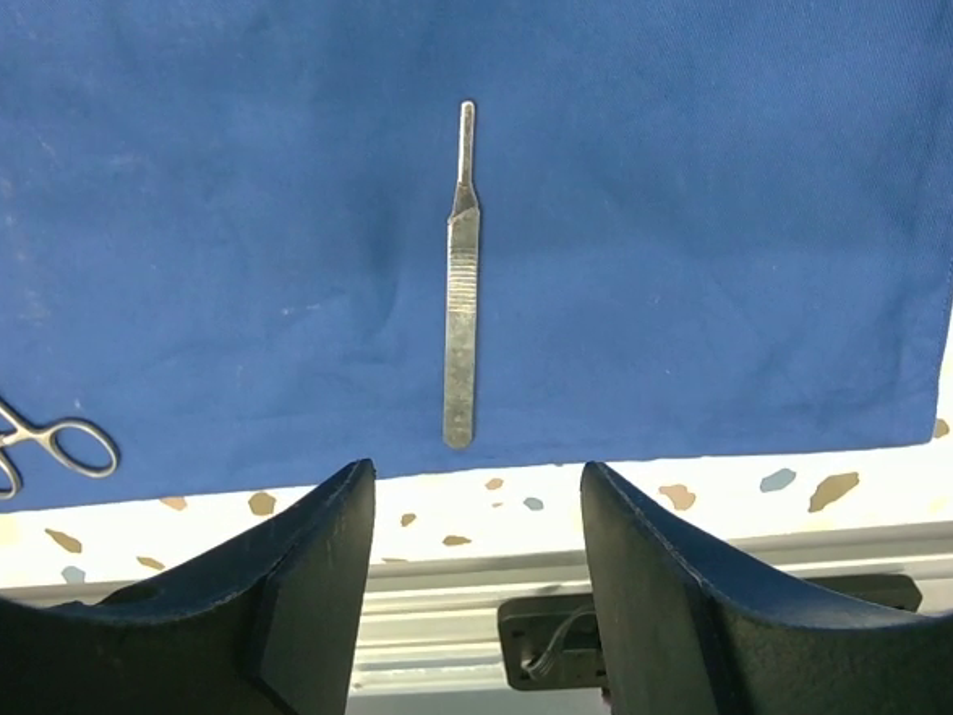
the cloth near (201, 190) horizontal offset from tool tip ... 8.2 centimeters left
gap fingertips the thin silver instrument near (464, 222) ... 8.5 centimeters
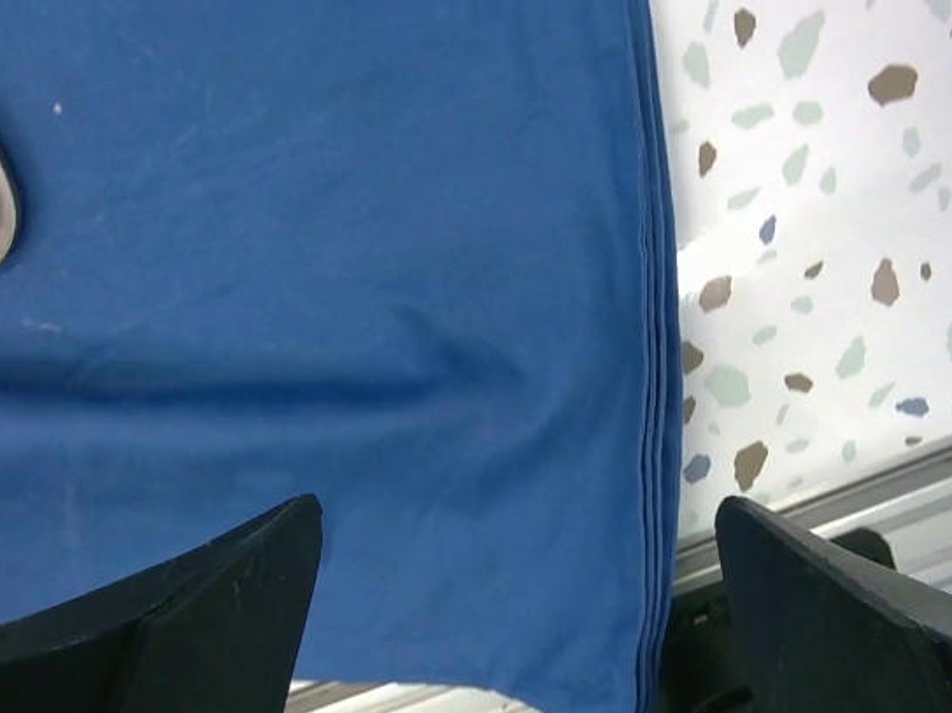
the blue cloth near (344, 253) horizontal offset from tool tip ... 7.4 centimeters left
